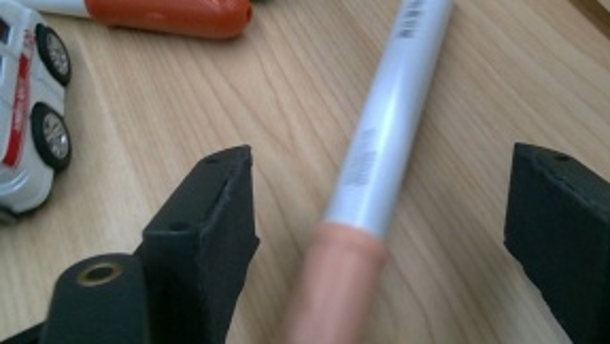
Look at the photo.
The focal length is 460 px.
Which one is more in the foreground, the table at [532, 69] or the pink-capped marker at [392, 128]?
the pink-capped marker

What's farther from the viewpoint: pixel [281, 58] or pixel [466, 328]?
pixel [281, 58]

Estimate the real-world distance between pixel [466, 328] and the table at [532, 69]. (in centimeters)
roughly 7.8 centimetres

